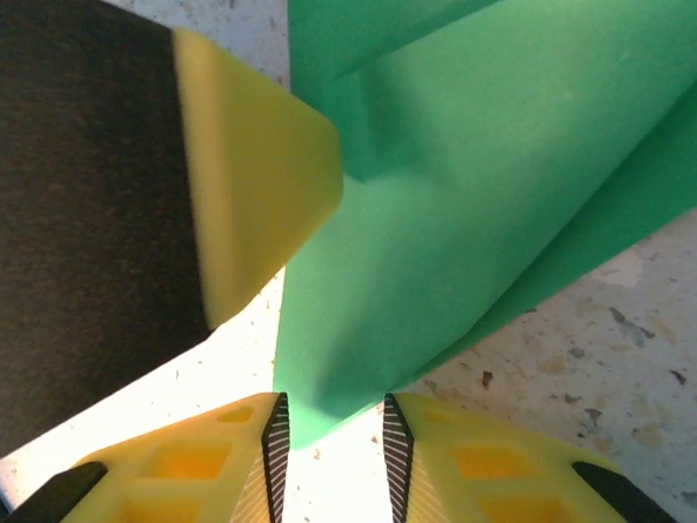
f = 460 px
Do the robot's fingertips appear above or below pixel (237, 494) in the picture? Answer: The robot's fingertips appear above pixel (237, 494) in the picture.
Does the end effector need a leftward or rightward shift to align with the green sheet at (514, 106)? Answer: Right for the green sheet.
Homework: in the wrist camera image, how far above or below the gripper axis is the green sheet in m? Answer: The green sheet is 0.060 m up.
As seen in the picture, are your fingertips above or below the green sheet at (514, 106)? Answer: In the picture, the fingertips are below the green sheet at (514, 106).
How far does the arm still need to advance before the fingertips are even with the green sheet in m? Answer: Close to 0.009 m.
